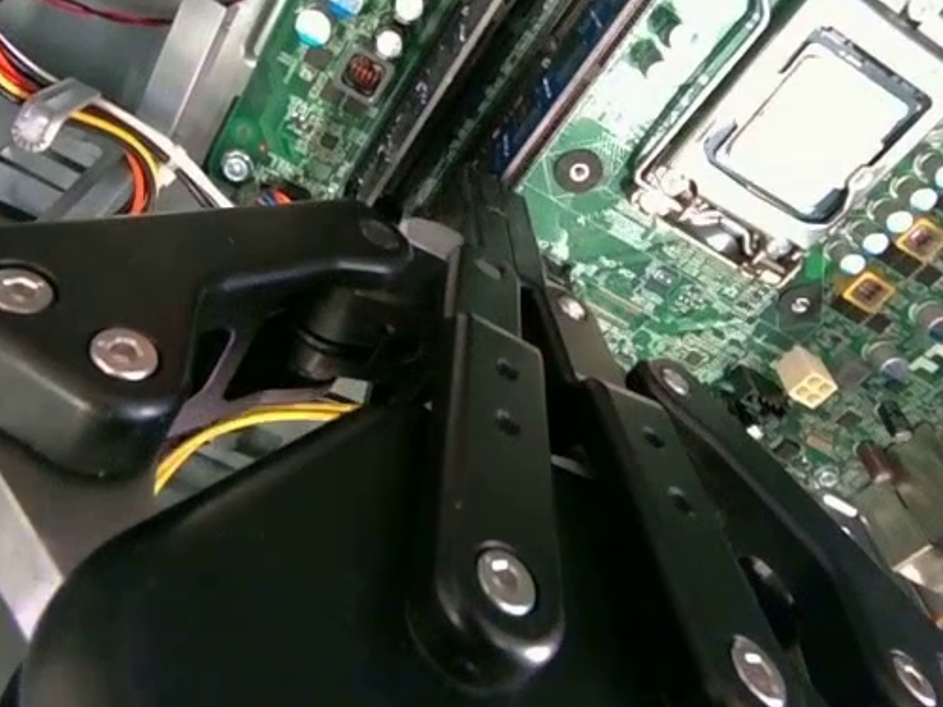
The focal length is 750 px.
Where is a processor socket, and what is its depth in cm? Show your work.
Location: (830, 93)
Edge pixels: (703, 243), (889, 11)
Apparent size = sqrt((889 - 703)**2 + (243 - 11)**2) = 297 px
Physical size ~ 6.6 cm
Distance = focal length * physical size / apparent size = 750 * 6.6 / 297 = 16.7 cm
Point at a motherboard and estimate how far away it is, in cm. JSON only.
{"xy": [766, 140], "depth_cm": 17.4}
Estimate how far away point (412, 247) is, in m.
0.123
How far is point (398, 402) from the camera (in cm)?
9.2
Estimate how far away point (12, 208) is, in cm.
20.3
